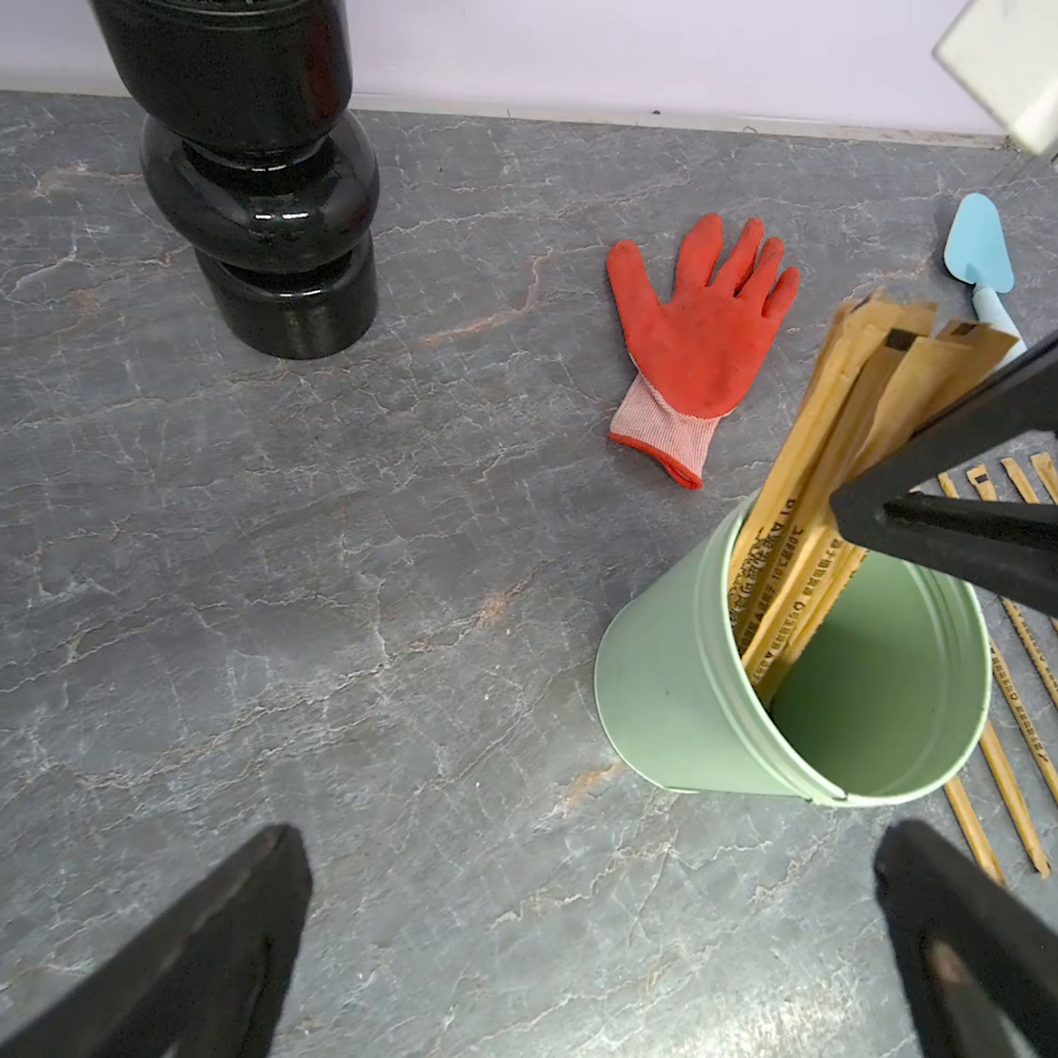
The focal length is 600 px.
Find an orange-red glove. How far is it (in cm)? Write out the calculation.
Position in the image: (700, 339)
Endpoints: (616, 301), (757, 371)
Size in the image = sqrt((757 - 616)^2 + (371 - 301)^2) = 157 px
Actual size ≈ 10.9 cm
Depth = focal length * actual size / size in the image = 600 * 10.9 / 157 = 41.7 cm
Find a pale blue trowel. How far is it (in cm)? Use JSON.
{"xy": [976, 255], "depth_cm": 52.9}
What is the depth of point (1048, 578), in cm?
12.8
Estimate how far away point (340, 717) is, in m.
0.29
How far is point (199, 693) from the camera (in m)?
0.28
